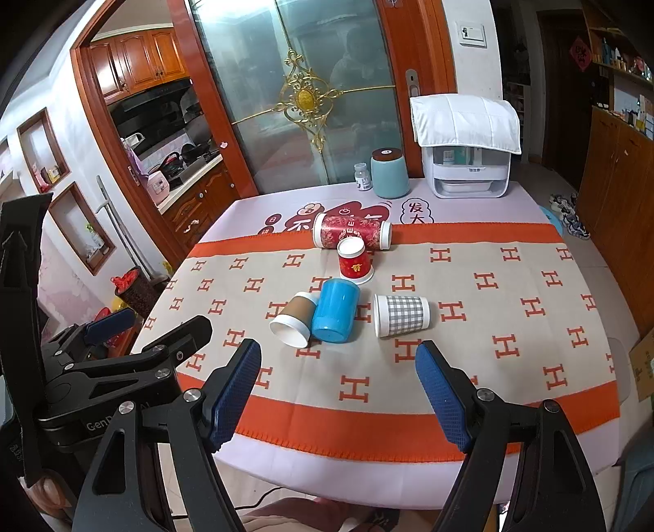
Operator: i wonder if the blue plastic cup near <334, 313> is wider than 2.9 cm
Robot: yes
Operator: For this photo, is the small red cup near <357, 270> or the blue plastic cup near <334, 313> closer to the camera? Use a full sentence.
Robot: Between the small red cup near <357, 270> and the blue plastic cup near <334, 313>, the lens is nearest to the blue plastic cup.
Operator: Could you tell me whether the brown paper cup near <291, 325> would fit into a gap 10 cm wide?
Robot: yes
Operator: Can you see whether the brown paper cup near <291, 325> or the teal canister is farther from the camera? Use a full sentence.
Robot: In terms of distance to the camera, between the brown paper cup near <291, 325> and the teal canister the larger belongs to the teal canister.
Operator: Compute the real length of the blue plastic cup near <334, 313>. Use a full sentence.
Robot: The estimate for the length of the blue plastic cup near <334, 313> is 12.2 cm.
Operator: From the image, estimate how long the brown paper cup near <291, 325> really is. Use a full sentence.
Robot: The estimated length of the brown paper cup near <291, 325> is 10.9 cm.
